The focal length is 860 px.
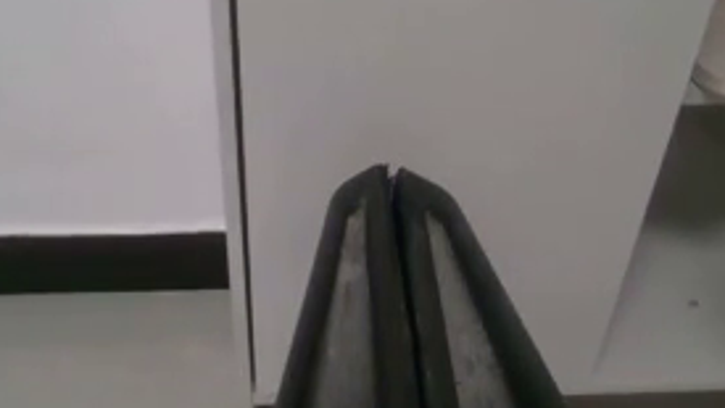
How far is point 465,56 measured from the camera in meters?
0.512

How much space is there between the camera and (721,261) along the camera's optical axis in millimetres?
844

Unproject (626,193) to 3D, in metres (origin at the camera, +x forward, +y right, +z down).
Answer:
(0.592, 0.176, -0.006)

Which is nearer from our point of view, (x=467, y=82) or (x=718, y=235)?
(x=467, y=82)

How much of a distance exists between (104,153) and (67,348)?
211 mm

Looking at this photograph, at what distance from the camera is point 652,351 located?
76.2cm

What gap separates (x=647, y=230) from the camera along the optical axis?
2.855 ft

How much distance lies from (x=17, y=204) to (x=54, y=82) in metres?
0.155

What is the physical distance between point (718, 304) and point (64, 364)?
0.646 meters

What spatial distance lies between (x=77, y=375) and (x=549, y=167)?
551 millimetres

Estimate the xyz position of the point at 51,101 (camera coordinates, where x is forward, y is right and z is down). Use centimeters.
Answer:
(83.4, -30.5, -10.0)

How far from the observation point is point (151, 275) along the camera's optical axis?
3.115 feet

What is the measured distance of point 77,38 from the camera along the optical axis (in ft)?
2.620

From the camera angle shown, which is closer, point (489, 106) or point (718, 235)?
point (489, 106)

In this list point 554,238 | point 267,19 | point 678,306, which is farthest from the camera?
point 678,306

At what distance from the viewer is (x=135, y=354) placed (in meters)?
0.895

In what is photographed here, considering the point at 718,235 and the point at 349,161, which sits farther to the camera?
the point at 718,235

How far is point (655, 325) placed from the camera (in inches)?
30.88

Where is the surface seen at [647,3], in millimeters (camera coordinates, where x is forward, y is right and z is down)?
(508, 162, -114)

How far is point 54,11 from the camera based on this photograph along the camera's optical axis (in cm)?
78.3

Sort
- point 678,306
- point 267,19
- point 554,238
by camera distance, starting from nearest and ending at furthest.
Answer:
point 267,19
point 554,238
point 678,306

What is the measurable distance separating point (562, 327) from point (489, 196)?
151mm

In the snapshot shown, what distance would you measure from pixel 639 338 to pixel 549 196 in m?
0.253
